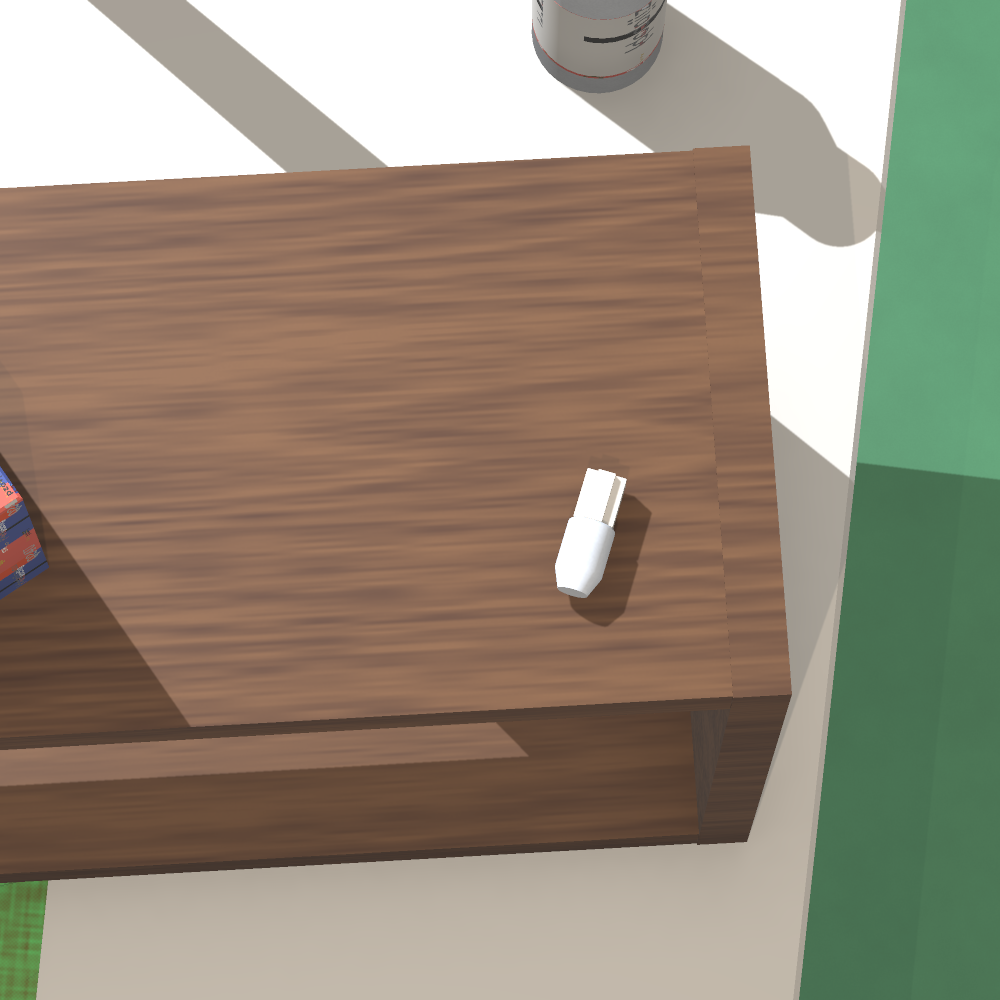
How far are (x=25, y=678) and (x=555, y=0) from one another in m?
0.344

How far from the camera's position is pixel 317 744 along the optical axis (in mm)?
1478

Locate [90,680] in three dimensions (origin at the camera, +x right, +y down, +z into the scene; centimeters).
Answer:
(-11.6, 5.1, 126.8)

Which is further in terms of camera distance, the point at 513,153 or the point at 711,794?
the point at 513,153

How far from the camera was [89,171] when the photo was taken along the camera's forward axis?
5.076ft

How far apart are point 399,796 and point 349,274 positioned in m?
0.239

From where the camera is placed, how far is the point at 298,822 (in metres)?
1.471

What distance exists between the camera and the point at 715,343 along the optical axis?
129.4 centimetres

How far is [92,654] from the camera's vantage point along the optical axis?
127.0cm

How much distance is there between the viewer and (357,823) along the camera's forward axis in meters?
1.471

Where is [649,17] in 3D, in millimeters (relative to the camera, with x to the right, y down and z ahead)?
(50, -162, 1503)

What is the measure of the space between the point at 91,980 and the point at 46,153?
0.949ft

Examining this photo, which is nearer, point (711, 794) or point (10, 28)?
point (711, 794)

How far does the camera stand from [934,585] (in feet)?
7.678

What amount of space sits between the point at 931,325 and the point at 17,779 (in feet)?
3.281

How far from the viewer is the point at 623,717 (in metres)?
1.480

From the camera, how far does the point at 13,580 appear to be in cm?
126.5

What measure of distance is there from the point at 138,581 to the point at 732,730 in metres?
0.180

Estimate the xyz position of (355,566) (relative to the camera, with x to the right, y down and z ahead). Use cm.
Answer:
(-4.1, 1.9, 127.7)

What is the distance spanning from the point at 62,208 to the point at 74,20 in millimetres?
271
